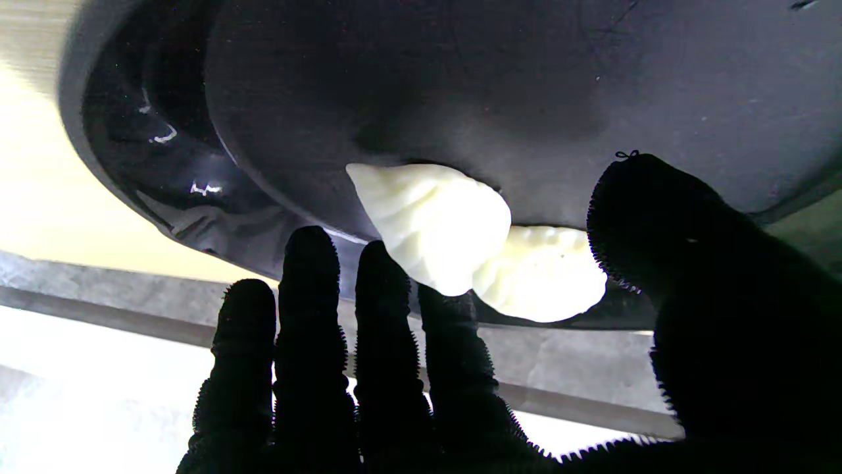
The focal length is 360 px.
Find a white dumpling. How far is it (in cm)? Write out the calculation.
Pixel: (539, 282)
Edge pixels: (536, 320), (545, 227)
Span in pixels = √((545 - 536)² + (320 - 227)²) = 93 px
Real span ≈ 3.9 cm
Depth = focal length × real span / span in pixels = 360 × 3.9 / 93 = 15.1 cm
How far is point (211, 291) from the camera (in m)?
0.416
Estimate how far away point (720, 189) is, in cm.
11.1
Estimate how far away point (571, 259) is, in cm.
14.4
